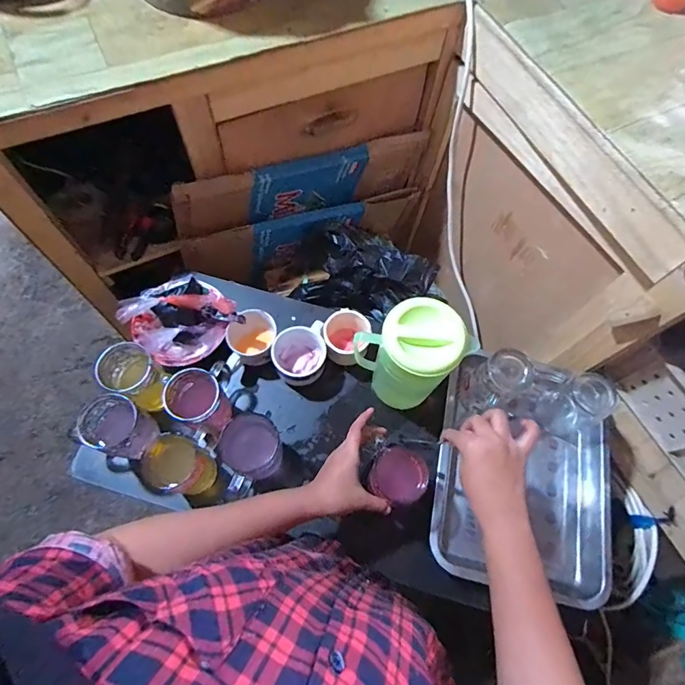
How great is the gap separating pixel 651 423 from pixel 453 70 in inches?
28.73

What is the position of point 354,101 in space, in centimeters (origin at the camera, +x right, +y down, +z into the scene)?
(2.1, -42.8, 76.0)

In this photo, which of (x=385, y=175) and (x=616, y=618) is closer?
(x=385, y=175)

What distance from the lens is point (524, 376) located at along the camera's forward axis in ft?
2.038

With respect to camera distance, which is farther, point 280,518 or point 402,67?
point 402,67

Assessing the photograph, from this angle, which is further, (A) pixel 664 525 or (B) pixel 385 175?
(B) pixel 385 175

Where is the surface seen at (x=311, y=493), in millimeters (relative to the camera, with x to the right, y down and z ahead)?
(-38, 185, 523)

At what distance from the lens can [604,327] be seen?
68.6cm

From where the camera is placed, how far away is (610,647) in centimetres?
107.2

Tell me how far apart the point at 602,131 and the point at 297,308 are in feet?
1.765

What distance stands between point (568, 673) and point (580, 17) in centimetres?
89.2

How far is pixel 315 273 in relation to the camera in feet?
3.092

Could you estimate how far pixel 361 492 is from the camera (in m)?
0.551

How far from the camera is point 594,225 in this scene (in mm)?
647

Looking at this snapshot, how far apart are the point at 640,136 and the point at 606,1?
318 millimetres

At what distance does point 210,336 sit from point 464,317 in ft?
2.010

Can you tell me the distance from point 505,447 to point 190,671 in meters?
0.376

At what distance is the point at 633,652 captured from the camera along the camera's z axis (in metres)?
1.052

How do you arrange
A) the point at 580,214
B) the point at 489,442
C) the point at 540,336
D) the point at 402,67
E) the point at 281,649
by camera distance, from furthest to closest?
the point at 540,336 > the point at 402,67 > the point at 580,214 > the point at 489,442 > the point at 281,649

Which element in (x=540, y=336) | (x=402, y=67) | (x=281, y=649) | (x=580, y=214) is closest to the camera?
(x=281, y=649)

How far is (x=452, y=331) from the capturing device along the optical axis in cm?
54.9

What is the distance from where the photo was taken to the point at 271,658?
0.237 meters

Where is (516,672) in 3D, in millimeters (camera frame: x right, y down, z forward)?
(156, 297, 385)
